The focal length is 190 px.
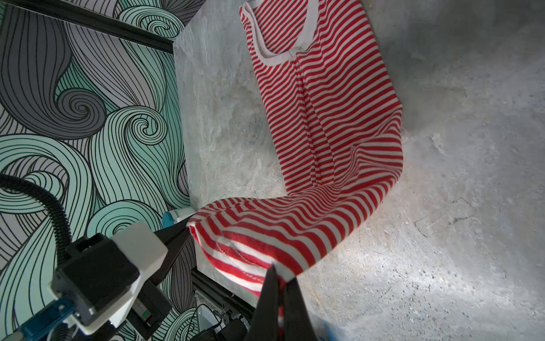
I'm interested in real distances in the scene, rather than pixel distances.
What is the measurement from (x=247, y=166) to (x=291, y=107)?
0.547ft

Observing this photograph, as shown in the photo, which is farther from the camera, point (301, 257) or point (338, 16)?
point (338, 16)

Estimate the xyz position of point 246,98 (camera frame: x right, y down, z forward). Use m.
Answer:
(-0.070, -0.139, 0.409)

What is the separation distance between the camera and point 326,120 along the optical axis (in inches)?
10.88

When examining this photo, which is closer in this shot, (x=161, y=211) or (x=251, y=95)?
(x=251, y=95)

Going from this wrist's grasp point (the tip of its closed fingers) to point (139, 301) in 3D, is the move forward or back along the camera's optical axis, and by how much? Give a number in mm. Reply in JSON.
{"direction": "forward", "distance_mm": 77}

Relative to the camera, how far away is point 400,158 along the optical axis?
212 mm

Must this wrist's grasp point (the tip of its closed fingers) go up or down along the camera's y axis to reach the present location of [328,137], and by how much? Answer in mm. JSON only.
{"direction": "up", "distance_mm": 91}

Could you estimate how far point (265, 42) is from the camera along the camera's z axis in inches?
13.98

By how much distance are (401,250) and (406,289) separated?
0.05m

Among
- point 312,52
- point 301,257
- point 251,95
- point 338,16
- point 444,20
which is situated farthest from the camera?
point 251,95

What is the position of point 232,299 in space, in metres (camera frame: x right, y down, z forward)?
(-0.126, 0.330, 0.513)

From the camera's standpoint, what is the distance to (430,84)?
206 mm

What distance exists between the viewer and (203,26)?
0.49 metres

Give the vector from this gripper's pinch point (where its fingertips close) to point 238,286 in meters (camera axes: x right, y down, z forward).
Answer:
(-0.104, 0.235, 0.398)

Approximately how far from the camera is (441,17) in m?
0.20

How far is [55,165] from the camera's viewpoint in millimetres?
463

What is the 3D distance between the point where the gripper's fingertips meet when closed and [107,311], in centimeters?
11.1

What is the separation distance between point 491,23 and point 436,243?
8.19 inches

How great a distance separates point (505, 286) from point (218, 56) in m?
0.58

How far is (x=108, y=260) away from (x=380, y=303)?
12.11 inches

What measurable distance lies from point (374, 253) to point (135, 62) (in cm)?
78.6

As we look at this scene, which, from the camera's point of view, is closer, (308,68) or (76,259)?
(76,259)

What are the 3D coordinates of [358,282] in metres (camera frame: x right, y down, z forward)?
(0.116, 0.156, 0.279)

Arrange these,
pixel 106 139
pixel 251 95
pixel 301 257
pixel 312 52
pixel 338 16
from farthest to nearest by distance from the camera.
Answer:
pixel 106 139 > pixel 251 95 > pixel 312 52 > pixel 338 16 > pixel 301 257

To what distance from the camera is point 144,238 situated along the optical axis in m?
0.13

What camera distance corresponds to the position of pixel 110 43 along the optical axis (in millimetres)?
550
